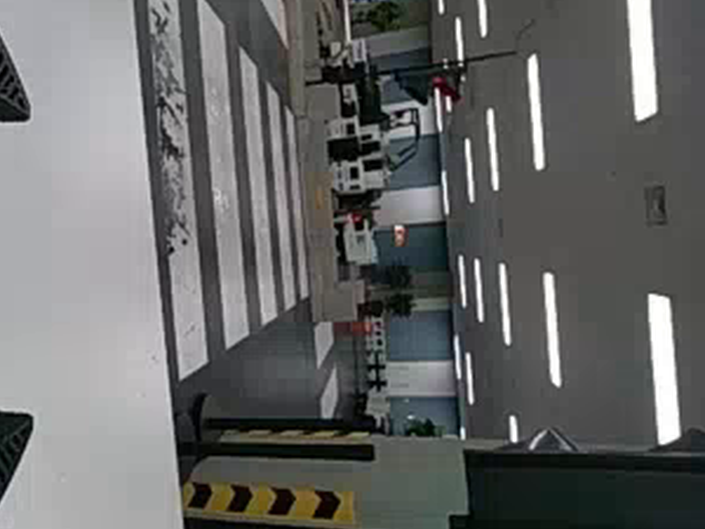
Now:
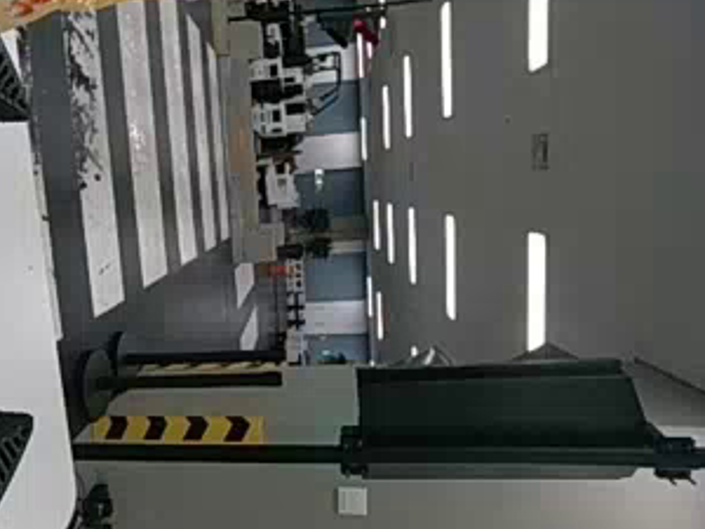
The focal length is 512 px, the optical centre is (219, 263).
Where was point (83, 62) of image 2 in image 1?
[173, 133]
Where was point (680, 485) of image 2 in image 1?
out of view
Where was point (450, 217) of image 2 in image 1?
[548, 275]
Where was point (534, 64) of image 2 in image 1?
[641, 114]
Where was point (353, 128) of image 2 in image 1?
[433, 182]
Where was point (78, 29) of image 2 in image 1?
[169, 104]
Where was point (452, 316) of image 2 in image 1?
[557, 383]
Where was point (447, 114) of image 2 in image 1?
[540, 166]
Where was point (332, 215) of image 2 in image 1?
[414, 271]
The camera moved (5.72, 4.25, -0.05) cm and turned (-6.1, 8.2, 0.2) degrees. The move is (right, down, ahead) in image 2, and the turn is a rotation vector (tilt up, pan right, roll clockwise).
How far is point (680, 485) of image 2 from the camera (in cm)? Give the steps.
Same point in image 1: out of view, so can't triangulate
Depth by eye ~ 196.8 cm
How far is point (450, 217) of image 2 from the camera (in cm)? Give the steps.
Same point in image 1: (548, 275)
Lens distortion: small
With the camera's turn undone = (548, 275) rotated by (6.1, -8.2, -0.2) degrees = (453, 221)
Disparity in y = 221 - 217 = 4 px, too small to triangulate
Depth by eye ~ 605.6 cm
